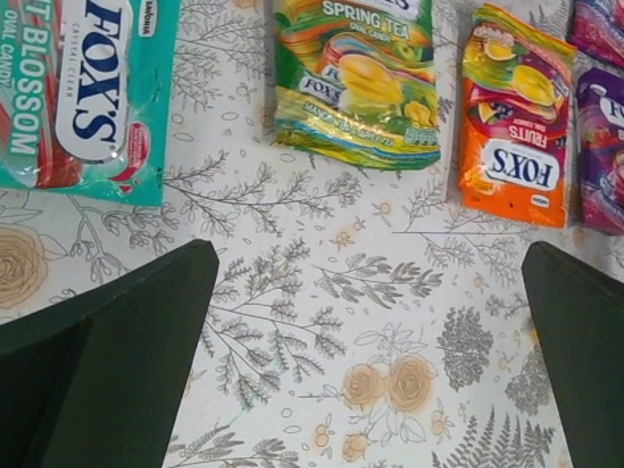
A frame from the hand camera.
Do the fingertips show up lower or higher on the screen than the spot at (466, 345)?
higher
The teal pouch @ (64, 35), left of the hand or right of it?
left
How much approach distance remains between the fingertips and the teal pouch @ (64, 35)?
approx. 135 mm
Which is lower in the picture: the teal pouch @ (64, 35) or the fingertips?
the fingertips
